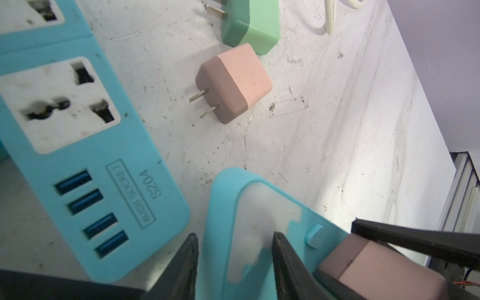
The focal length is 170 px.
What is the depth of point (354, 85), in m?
0.224
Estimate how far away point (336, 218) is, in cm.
18.1
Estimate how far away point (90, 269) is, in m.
0.074
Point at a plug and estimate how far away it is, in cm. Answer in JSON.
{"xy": [232, 80], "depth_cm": 11.7}
